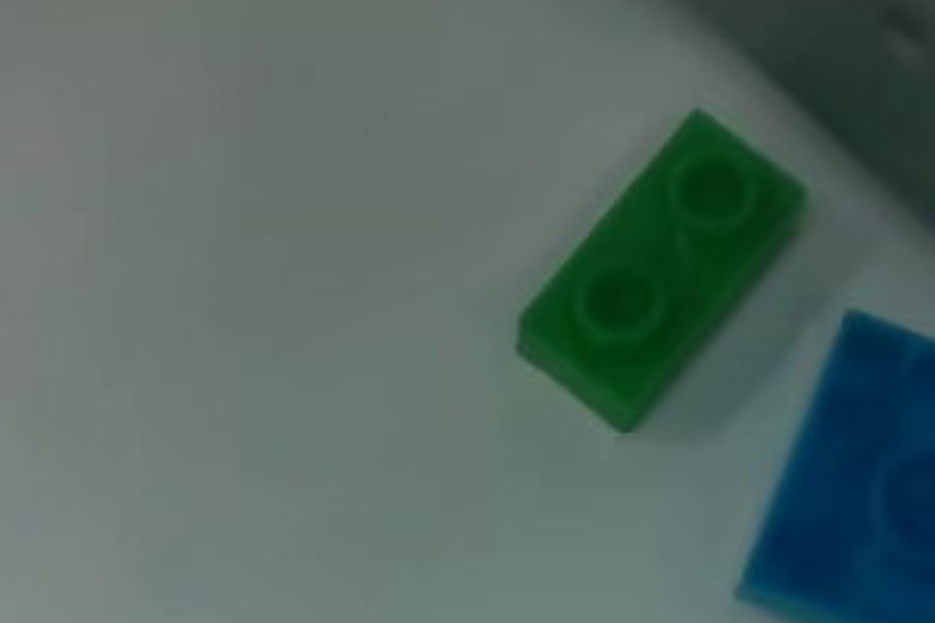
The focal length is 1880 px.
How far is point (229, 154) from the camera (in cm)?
21.7
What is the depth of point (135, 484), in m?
0.209
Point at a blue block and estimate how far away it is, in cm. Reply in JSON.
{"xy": [933, 515], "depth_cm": 20.2}
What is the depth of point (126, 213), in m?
0.215
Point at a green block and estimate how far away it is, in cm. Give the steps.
Pixel: (693, 235)
Edge pixels: (568, 384), (757, 152)
Size in the image = sqrt((757 - 568)^2 + (384 - 152)^2) = 299 px
Actual size: about 3.3 cm
Distance = focal length * actual size / size in the image = 1880 * 3.3 / 299 = 20.7 cm
